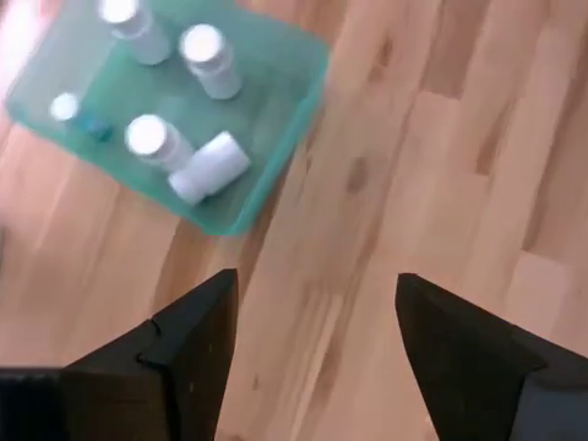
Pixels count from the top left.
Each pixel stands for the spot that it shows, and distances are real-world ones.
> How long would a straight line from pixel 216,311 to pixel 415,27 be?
About 16.4 in
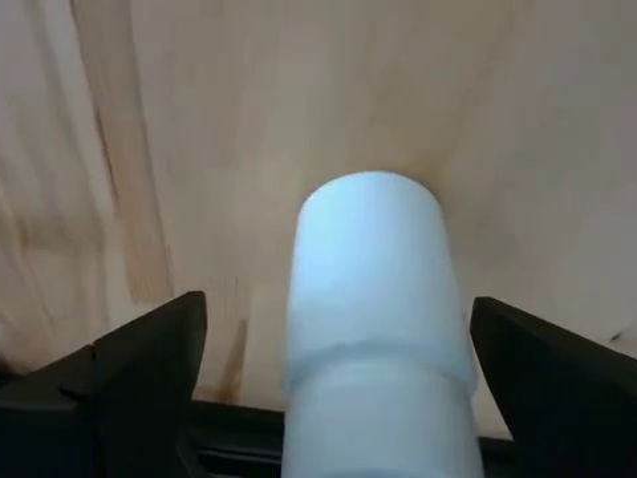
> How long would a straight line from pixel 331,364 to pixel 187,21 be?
About 2.9 in
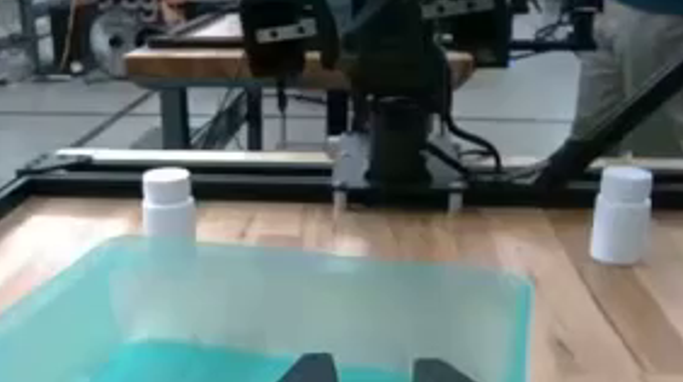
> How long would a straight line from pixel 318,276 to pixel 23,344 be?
About 6.8 in
